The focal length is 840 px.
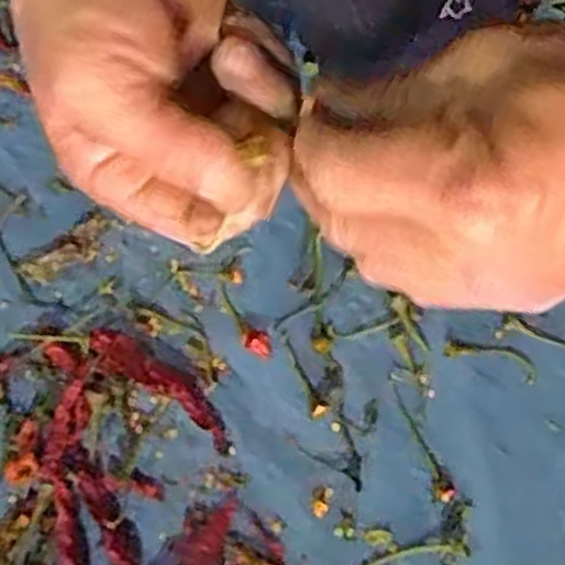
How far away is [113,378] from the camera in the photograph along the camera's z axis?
1.383 ft

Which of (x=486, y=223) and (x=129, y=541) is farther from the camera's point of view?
(x=129, y=541)

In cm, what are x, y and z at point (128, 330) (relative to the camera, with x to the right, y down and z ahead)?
(-7.3, 2.2, 42.9)

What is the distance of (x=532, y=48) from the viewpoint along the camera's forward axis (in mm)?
238

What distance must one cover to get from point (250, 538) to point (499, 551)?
114 mm

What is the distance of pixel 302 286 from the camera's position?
0.419 metres

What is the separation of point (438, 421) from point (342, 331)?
63 mm

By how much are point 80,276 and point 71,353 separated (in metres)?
0.041

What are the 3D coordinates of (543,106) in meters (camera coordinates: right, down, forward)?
(0.073, -0.049, 0.225)

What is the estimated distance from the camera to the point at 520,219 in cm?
22.2

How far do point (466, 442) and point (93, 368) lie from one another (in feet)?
0.593

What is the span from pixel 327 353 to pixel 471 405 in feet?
0.241

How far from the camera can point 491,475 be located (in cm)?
38.9

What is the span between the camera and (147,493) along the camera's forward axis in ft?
1.341

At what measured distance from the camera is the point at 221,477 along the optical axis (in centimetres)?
40.7

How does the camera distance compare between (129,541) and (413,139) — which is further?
(129,541)

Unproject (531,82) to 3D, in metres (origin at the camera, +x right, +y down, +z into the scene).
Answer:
(0.071, -0.057, 0.230)

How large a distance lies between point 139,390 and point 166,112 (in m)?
0.186

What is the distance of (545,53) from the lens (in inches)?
9.29

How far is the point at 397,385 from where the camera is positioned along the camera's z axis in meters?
0.406
